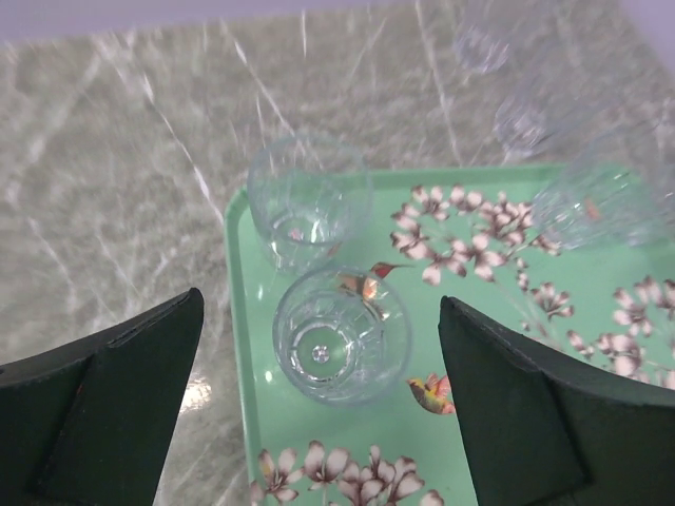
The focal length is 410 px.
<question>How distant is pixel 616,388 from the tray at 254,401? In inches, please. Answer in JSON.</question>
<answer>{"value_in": 10.5}</answer>
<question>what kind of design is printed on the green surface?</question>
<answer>it has clusters of flowers on thin stems and a small colourful bird.</answer>
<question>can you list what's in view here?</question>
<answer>there are several clear glasses, a green patterned tray, a grey marbled surface and two dark gripper fingers.</answer>
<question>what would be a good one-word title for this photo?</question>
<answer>glassware</answer>
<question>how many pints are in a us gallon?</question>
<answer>there are 8 pints in a us gallon.</answer>
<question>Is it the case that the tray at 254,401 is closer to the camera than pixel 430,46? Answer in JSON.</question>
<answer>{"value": true}</answer>
